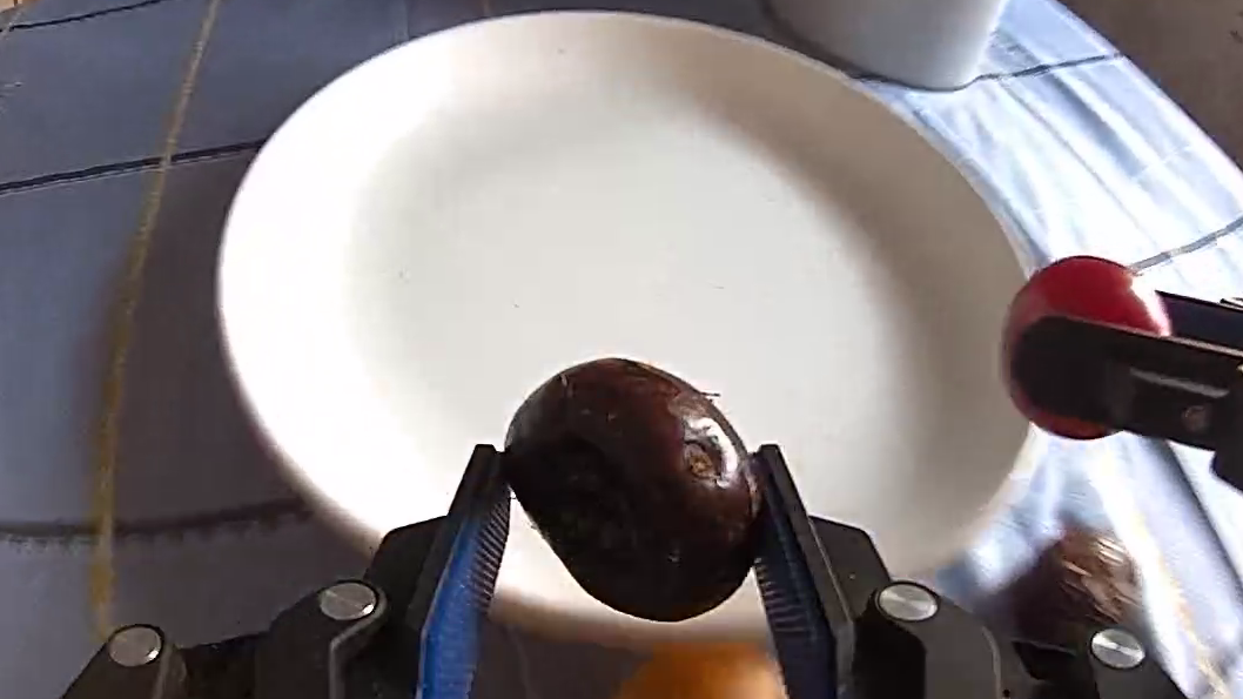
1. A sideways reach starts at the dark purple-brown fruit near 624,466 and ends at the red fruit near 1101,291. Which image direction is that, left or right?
Right.
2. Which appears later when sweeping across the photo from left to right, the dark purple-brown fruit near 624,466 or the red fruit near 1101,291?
The red fruit.
